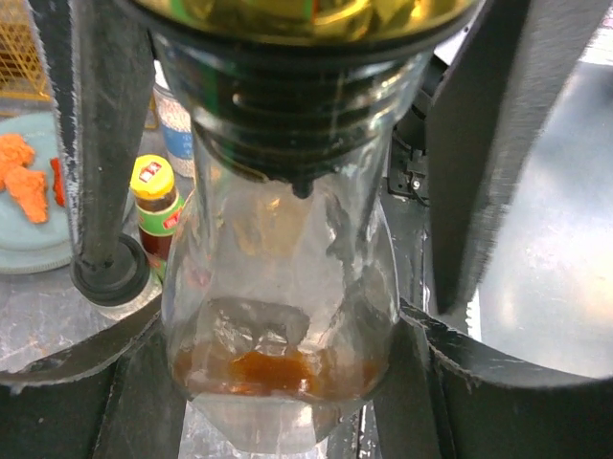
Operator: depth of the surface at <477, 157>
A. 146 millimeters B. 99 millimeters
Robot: B. 99 millimeters
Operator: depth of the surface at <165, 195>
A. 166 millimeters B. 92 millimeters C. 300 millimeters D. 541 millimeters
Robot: C. 300 millimeters
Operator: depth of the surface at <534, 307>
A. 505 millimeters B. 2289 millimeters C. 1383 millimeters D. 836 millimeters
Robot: A. 505 millimeters
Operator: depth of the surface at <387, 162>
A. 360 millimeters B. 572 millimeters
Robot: B. 572 millimeters
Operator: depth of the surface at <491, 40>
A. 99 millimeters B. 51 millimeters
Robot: A. 99 millimeters
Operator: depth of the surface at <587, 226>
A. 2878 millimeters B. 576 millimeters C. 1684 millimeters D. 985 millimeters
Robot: B. 576 millimeters
